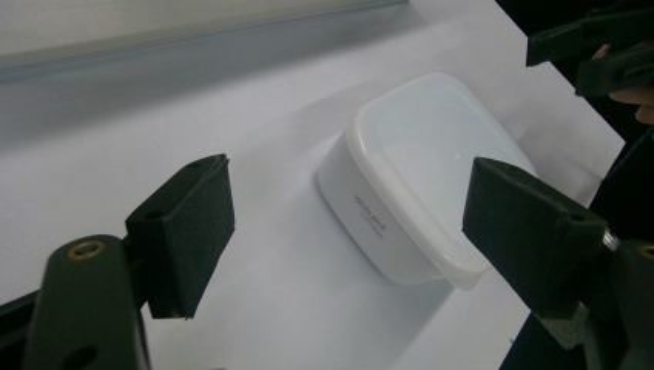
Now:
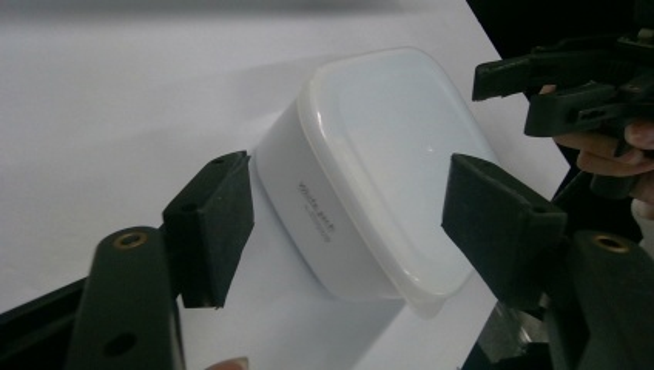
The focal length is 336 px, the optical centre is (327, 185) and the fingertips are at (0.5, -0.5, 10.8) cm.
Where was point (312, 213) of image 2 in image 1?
[367, 218]
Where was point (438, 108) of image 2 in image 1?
[463, 119]
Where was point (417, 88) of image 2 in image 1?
[442, 105]
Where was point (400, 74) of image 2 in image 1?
[426, 96]
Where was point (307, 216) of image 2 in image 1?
[364, 220]
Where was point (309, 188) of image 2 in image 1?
[362, 199]
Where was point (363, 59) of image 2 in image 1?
[393, 90]
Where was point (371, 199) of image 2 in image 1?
[410, 202]
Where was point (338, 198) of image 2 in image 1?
[385, 203]
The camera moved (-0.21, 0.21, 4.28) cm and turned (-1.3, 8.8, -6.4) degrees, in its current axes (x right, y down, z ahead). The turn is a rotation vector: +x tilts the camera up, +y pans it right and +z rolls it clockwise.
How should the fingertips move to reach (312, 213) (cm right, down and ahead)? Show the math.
In image 1: (367, 218)
Lens distortion: small
Corrected for the turn = (367, 218) rotated by (1.3, -8.8, 6.4) degrees = (312, 212)
Shift in y = 212 - 213 = -1 px, too small to triangulate
Depth ≈ 15.3 cm
Right of the camera = (x - centre x) · depth / focal length = (312 - 327) · 15.3 / 336 = -0.7 cm
Down from the camera = (y - centre y) · depth / focal length = (213 - 185) · 15.3 / 336 = 1.3 cm
Offset = (right, down, depth) - fingertips = (-0.7, 1.3, 15.3) - (0.5, -0.5, 10.8) = (-1.2, 1.8, 4.5) cm
Would the fingertips close on that exact spot? no
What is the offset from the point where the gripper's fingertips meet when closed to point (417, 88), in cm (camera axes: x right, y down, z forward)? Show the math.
In image 1: (442, 105)
Lens distortion: small
Corrected for the turn = (442, 105) rotated by (1.3, -8.8, 6.4) degrees = (396, 110)
Shift in y = 110 - 88 = 22 px
Pixels from centre = 110 - 185 = -75 px
Depth = (focal length · move down - pixels from centre · move ahead) / shift = (336 · 0.21 - (-75) · 4.28) / 22 = (70.56 - (-321)) / 22 = 391.56 / 22 = 17.8 cm
Right of the camera = (x - centre x) · depth / focal length = (417 - 327) · 17.8 / 336 = 4.8 cm
Down from the camera = (y - centre y) · depth / focal length = (88 - 185) · 17.8 / 336 = -5.1 cm
Offset = (right, down, depth) - fingertips = (4.8, -5.1, 17.8) - (0.5, -0.5, 10.8) = (4.3, -4.6, 7.0) cm
Would the fingertips close on that exact spot? no
